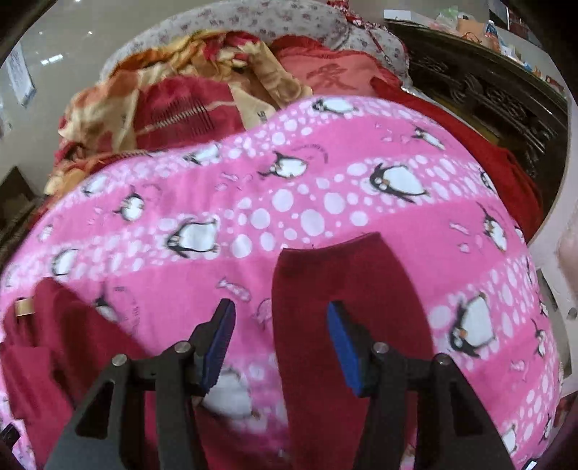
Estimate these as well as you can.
(1) From the camera, how far is the blanket at pixel column 325, row 181 (meters)?
Solution: 0.186 m.
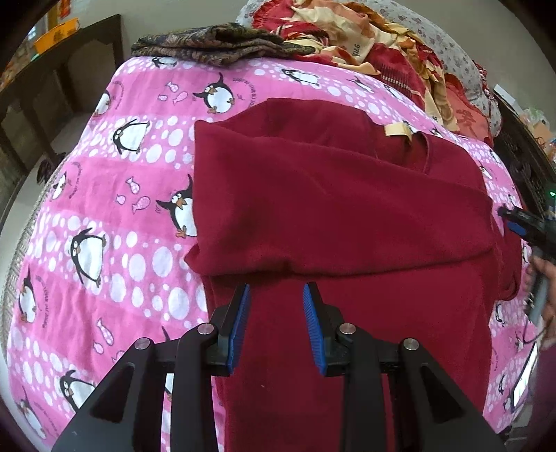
(2) From the camera, how far is the pink penguin blanket at pixel column 104, row 174 (meters)?
Solution: 0.167 m.
